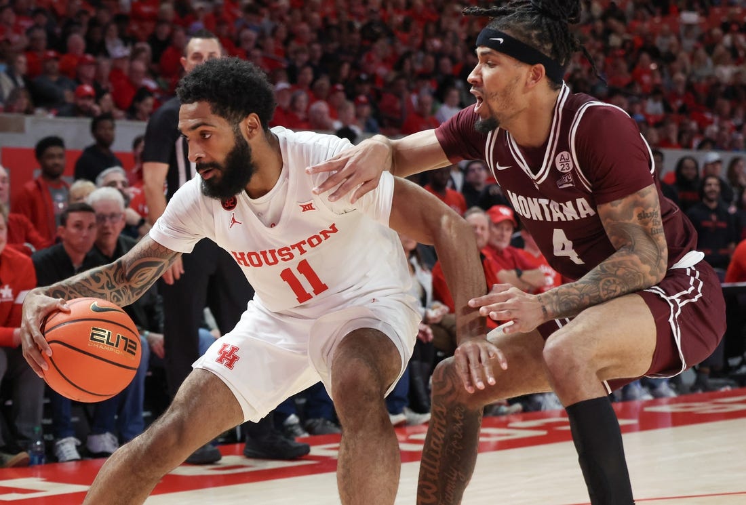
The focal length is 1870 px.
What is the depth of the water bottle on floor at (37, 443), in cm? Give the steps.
Edge pixels: (35, 426), (37, 465)
Real size: about 23.2 cm
Size in pixels = sqrt((37 - 35)^2 + (465 - 426)^2) = 39 px
Depth = focal length * real size / size in pixels = 1870 * 23.2 / 39 = 1112.4 cm
